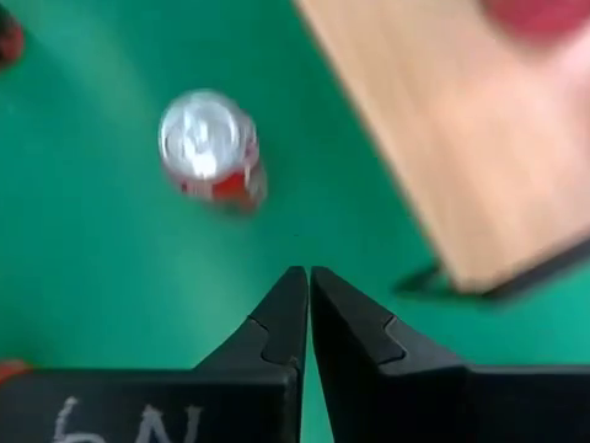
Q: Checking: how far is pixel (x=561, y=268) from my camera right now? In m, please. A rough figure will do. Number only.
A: 0.17
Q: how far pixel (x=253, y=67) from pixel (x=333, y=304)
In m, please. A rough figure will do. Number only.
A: 0.34
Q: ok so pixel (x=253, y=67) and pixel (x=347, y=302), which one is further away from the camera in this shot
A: pixel (x=253, y=67)
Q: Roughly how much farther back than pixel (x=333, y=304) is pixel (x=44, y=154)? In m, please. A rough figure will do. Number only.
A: 0.28
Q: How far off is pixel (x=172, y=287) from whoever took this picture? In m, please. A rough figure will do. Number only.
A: 0.34
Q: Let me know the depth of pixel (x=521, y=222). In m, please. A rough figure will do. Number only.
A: 0.21
